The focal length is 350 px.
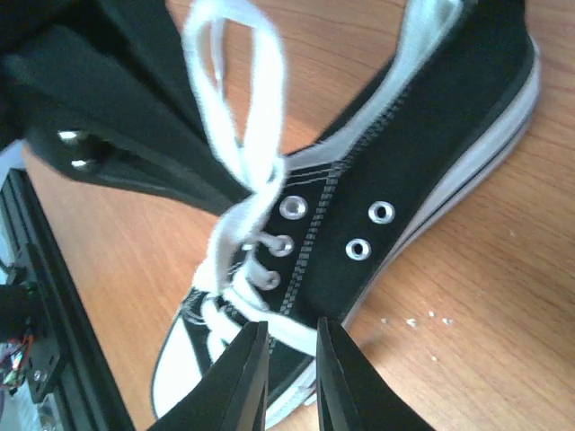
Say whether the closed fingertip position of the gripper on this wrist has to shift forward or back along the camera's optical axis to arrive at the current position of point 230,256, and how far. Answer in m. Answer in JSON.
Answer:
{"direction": "forward", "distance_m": 0.023}

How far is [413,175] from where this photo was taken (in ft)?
0.435

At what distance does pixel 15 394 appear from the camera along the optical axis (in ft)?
1.271

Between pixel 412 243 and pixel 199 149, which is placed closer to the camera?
pixel 199 149

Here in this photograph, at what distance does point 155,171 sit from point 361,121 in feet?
0.270

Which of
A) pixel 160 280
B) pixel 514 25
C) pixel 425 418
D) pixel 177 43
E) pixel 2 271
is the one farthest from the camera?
pixel 2 271

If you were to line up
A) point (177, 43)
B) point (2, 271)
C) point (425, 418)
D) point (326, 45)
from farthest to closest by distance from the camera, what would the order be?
point (2, 271) > point (326, 45) > point (425, 418) > point (177, 43)

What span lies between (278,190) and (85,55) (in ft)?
0.214

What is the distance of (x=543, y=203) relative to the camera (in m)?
0.137

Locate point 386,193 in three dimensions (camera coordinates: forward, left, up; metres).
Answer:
(0.136, -0.038, 0.008)

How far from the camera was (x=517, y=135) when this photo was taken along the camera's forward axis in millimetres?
138

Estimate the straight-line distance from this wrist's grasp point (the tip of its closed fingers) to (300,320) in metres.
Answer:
0.046

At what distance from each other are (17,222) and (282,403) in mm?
525

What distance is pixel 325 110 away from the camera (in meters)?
0.209

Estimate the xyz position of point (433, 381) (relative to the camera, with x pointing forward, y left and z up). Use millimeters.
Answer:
(148, -62, -70)

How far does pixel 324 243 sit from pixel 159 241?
0.599ft

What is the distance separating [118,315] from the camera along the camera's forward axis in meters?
0.297

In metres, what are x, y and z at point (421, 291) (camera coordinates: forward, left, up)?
(0.157, -0.060, -0.034)

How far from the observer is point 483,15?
0.126 metres

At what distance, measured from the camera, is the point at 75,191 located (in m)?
0.396

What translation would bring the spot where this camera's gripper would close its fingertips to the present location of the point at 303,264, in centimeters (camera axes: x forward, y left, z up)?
(4.8, -0.5, 1.4)

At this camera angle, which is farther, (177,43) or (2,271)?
(2,271)

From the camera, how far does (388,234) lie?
0.136 metres

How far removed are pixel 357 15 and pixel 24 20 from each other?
0.178 m

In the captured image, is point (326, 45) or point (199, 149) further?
point (326, 45)

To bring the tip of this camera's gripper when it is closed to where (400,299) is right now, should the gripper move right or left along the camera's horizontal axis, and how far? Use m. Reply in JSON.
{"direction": "right", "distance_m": 0.051}

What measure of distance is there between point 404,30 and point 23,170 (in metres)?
0.661
